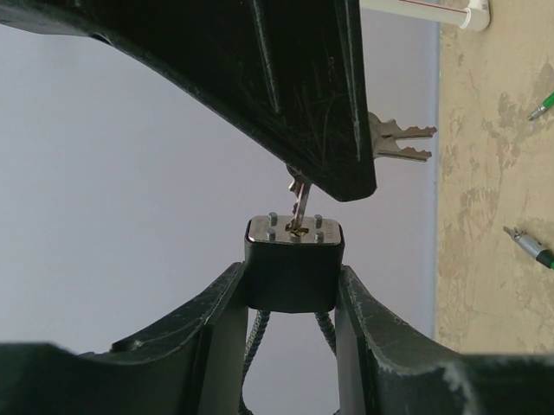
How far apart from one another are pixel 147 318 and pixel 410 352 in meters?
0.714

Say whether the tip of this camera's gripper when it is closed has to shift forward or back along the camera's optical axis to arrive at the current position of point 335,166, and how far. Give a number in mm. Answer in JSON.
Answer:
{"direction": "back", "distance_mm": 40}

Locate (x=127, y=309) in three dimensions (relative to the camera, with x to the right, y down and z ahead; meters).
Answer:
(-0.269, 0.185, 0.700)

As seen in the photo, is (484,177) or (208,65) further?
(484,177)

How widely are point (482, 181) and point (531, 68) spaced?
0.193m

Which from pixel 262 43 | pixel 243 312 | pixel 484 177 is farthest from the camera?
pixel 484 177

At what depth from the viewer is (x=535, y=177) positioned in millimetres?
514

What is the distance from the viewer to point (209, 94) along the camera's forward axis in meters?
0.098

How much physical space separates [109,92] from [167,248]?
0.297 metres

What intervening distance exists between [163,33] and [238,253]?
0.650m

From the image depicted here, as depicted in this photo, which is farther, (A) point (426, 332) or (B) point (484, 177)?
(A) point (426, 332)

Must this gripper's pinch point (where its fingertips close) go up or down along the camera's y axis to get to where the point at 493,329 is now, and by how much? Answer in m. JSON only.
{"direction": "down", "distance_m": 0.181}

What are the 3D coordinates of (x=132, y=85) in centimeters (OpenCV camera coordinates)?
(-25.8, -22.0, 69.4)

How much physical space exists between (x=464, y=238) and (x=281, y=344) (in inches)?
16.33

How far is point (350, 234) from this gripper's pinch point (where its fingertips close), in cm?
64.1

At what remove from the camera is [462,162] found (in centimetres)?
68.2

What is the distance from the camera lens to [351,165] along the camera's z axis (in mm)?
108

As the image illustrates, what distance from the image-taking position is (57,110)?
676 millimetres

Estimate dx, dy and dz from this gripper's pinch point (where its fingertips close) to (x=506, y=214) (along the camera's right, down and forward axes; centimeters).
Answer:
(36.7, -1.4, 42.0)

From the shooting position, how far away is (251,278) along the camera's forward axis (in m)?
0.128

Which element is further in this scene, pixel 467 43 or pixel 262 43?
pixel 467 43

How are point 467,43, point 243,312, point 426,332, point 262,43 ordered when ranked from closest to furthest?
point 262,43 < point 243,312 < point 467,43 < point 426,332

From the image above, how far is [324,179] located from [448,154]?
70.8 centimetres

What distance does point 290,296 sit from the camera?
5.09 inches

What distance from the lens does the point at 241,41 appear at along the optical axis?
0.097 metres

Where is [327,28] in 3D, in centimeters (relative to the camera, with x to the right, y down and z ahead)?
(1.3, -4.6, 9.5)

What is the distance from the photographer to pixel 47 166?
67.6 cm
